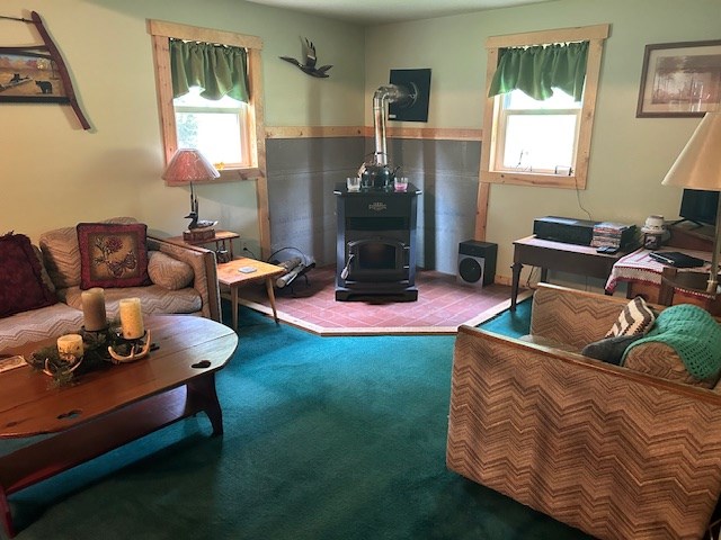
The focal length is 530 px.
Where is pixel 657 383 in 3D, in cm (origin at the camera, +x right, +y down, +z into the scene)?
(94, 36, 169)

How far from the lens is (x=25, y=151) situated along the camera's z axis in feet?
10.9

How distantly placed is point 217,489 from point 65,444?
0.65 meters

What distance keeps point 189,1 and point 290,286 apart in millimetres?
2364

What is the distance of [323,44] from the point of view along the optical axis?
16.4 ft

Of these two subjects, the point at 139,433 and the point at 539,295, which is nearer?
the point at 139,433

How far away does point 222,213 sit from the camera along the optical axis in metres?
4.49

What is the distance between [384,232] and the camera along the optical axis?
14.4 feet

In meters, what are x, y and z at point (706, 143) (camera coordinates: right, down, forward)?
(1.31, -0.48, 2.02)

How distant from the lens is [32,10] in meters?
3.21

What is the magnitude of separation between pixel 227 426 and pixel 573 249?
2.72 meters

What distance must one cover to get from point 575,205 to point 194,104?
10.5 feet

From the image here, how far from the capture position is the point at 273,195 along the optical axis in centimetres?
484

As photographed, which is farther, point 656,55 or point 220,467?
point 656,55

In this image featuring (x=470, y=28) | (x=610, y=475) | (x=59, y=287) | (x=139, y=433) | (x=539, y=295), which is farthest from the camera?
(x=470, y=28)

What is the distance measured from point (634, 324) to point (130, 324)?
2.08 metres

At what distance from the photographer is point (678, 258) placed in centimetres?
341

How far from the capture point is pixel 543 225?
4.19m

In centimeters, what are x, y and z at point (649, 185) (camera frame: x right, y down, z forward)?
(217, -64, 401)

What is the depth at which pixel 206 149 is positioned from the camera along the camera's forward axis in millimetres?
4418

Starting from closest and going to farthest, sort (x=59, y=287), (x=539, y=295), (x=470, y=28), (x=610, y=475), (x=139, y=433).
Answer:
(x=610, y=475) → (x=139, y=433) → (x=539, y=295) → (x=59, y=287) → (x=470, y=28)

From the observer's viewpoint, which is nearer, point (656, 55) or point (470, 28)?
point (656, 55)

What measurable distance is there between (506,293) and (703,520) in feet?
10.1
